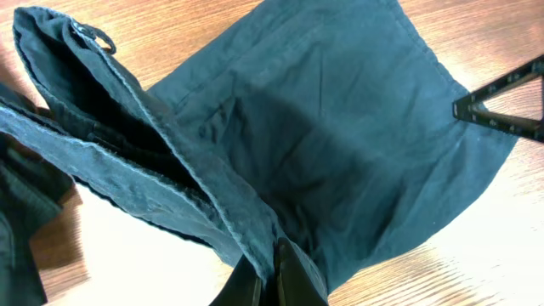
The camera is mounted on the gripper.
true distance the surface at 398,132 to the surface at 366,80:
6.7 centimetres
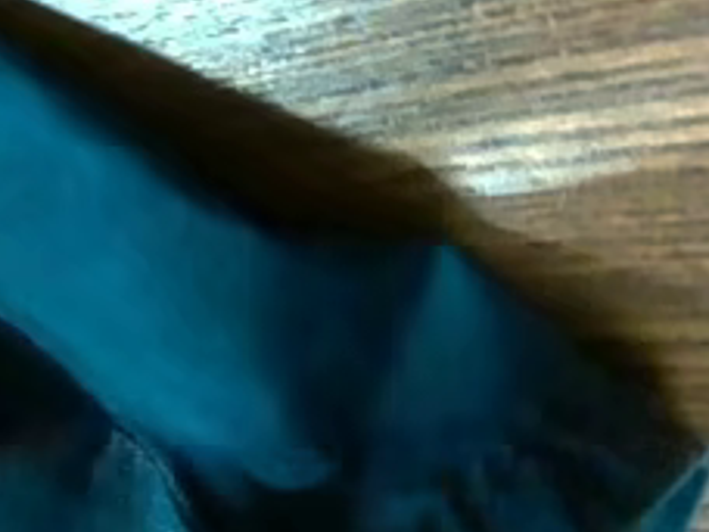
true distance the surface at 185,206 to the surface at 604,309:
4.1 centimetres
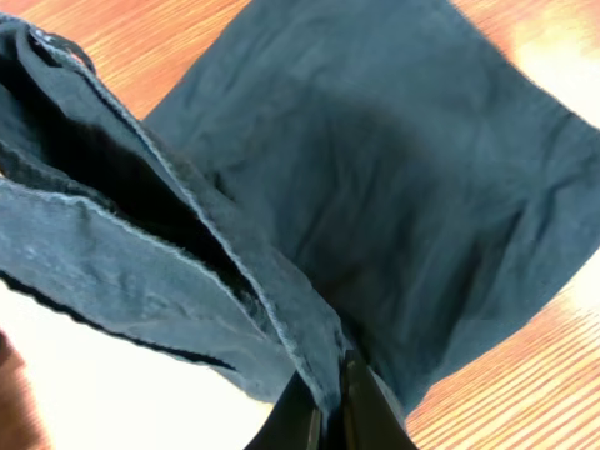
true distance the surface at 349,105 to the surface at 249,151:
8.1 centimetres
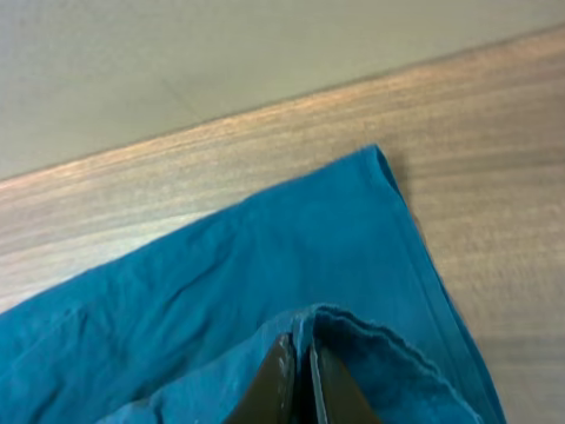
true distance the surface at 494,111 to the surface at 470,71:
4.2 centimetres
